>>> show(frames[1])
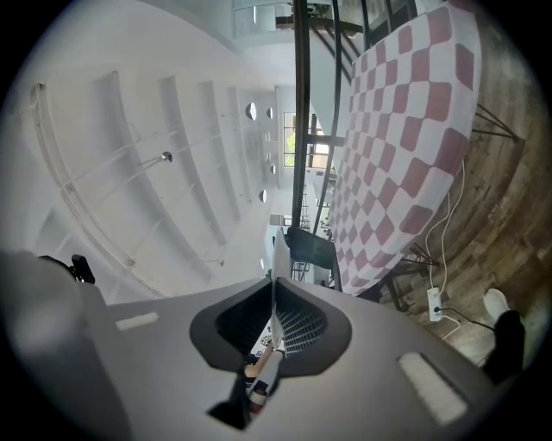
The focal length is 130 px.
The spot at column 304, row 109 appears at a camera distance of 644 millimetres.
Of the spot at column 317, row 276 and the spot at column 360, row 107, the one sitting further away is the spot at column 317, row 276.
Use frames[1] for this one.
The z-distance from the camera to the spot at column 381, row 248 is 350 millimetres.
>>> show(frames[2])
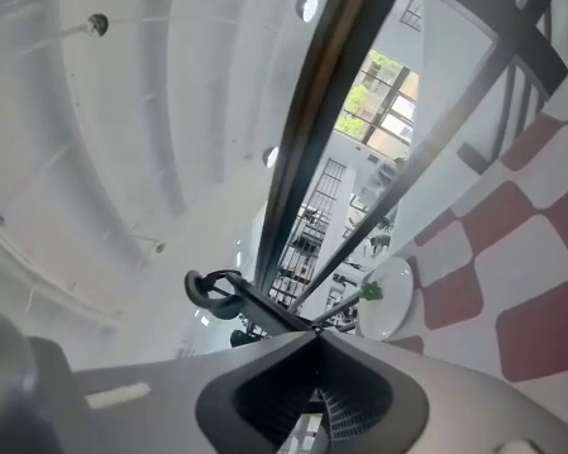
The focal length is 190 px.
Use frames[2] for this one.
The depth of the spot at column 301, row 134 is 325 millimetres.
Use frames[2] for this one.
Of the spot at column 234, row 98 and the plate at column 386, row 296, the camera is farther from the spot at column 234, row 98.
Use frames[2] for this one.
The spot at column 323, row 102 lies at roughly 279 millimetres from the camera.
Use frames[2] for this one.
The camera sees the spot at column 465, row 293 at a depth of 150 millimetres.
